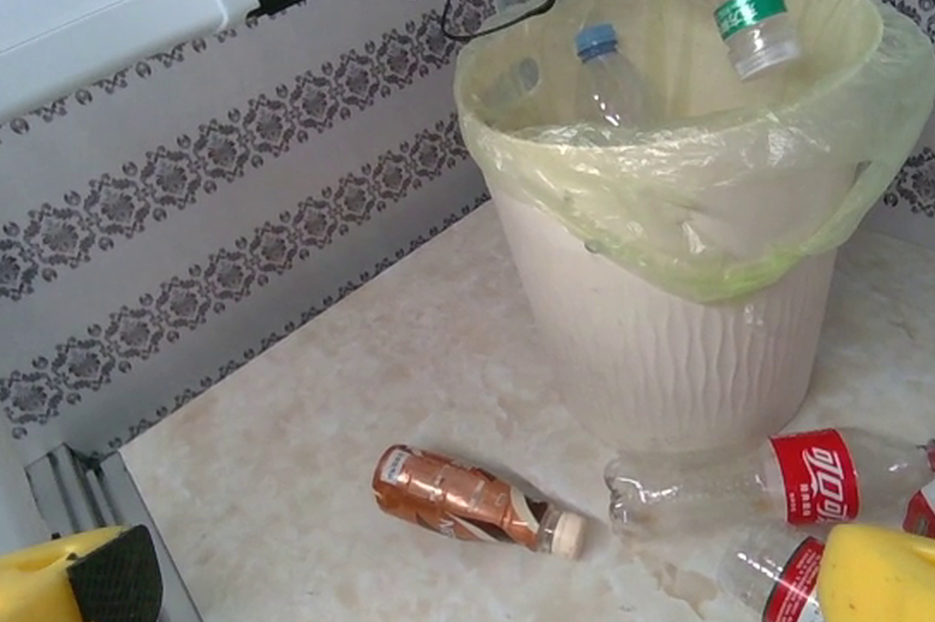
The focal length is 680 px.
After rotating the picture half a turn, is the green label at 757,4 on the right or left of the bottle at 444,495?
left

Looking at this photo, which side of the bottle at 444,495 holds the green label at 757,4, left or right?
right

